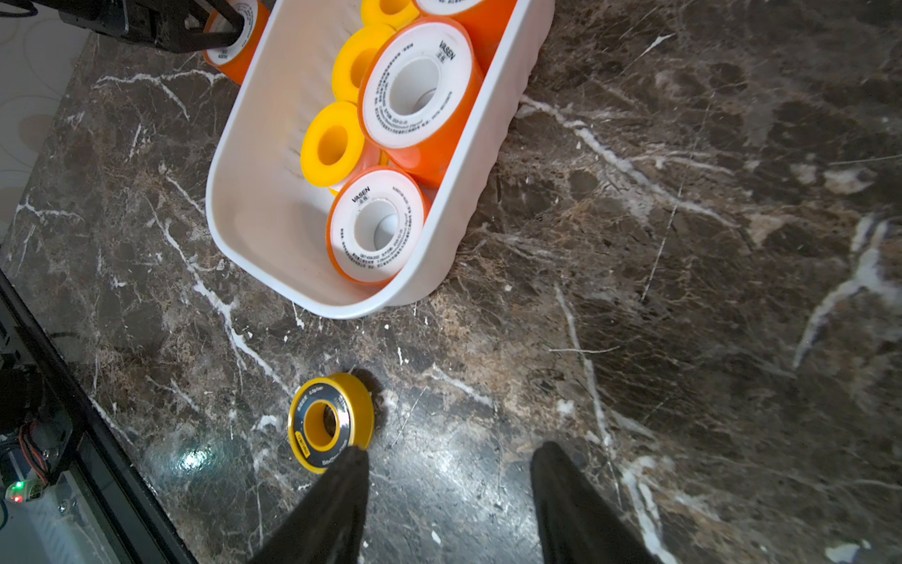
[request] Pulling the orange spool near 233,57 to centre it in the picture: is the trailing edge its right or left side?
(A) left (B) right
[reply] A
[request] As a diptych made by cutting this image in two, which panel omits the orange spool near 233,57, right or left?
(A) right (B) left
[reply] A
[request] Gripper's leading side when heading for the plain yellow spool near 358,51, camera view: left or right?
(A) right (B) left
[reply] B
